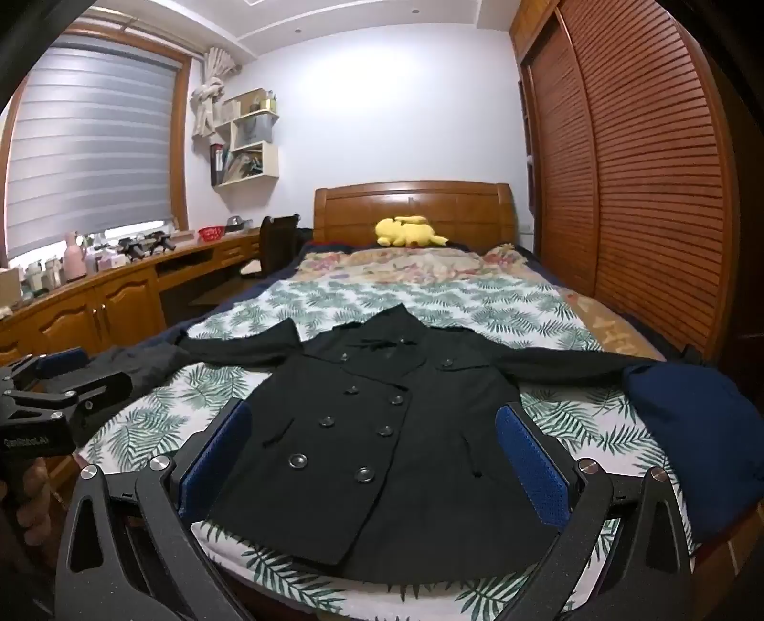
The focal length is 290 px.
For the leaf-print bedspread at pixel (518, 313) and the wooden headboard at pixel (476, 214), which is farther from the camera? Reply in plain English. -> Out of the leaf-print bedspread at pixel (518, 313) and the wooden headboard at pixel (476, 214), the one further from the camera is the wooden headboard.
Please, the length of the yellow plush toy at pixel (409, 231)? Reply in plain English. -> Taking its longest dimension, the yellow plush toy at pixel (409, 231) measures about 38 centimetres.
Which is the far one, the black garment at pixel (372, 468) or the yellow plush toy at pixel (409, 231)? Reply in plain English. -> Of the two, the black garment at pixel (372, 468) and the yellow plush toy at pixel (409, 231), the farther is the yellow plush toy.
